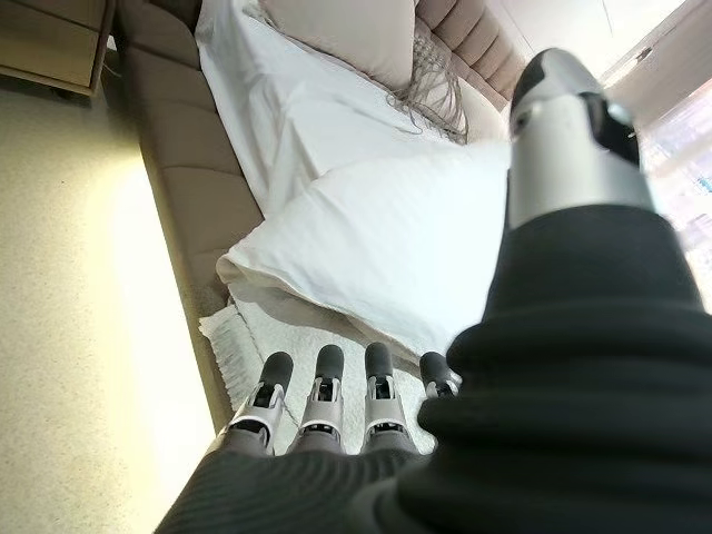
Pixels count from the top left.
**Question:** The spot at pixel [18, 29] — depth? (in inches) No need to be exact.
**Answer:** 26 in

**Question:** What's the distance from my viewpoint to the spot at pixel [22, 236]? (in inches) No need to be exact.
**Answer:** 23 in

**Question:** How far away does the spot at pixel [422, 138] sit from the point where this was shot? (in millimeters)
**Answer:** 1096 mm

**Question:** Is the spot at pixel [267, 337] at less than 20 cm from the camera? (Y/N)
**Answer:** N

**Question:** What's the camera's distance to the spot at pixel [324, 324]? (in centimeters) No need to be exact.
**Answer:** 44 cm

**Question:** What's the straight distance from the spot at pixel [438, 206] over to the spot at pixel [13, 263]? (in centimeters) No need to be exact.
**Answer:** 71 cm

